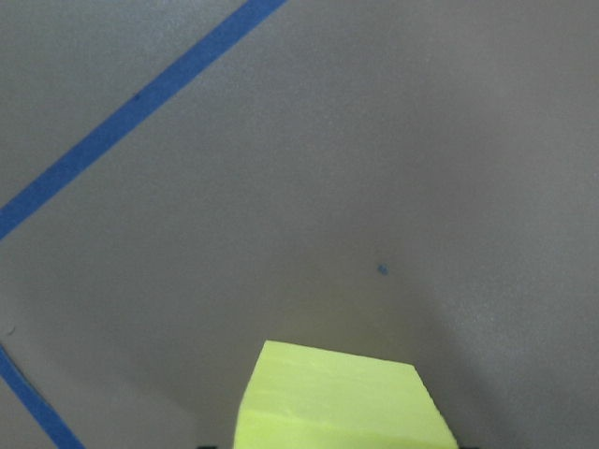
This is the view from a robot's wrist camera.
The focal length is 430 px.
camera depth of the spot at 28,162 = 18.0cm
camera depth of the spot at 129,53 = 17.6cm
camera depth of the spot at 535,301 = 17.7cm
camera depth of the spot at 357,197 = 17.6cm
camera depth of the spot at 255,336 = 18.2cm
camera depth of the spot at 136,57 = 17.6cm
